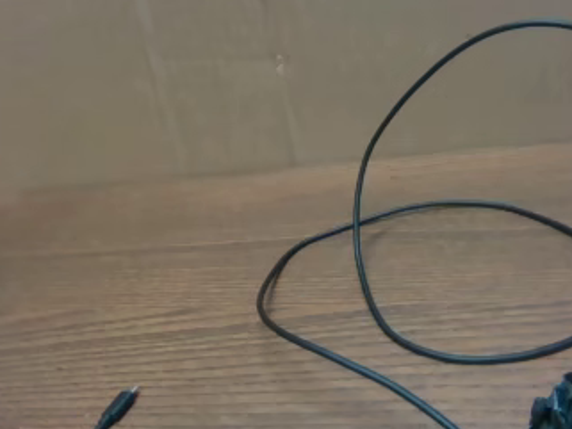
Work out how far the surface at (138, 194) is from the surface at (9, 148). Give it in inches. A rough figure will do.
8 inches
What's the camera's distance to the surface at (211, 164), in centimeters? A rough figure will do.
68 centimeters
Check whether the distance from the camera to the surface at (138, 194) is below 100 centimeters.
yes
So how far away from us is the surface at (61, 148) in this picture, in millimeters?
718 millimeters
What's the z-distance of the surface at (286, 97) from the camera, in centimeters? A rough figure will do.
62 centimeters
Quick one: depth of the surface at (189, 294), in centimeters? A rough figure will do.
47 centimeters
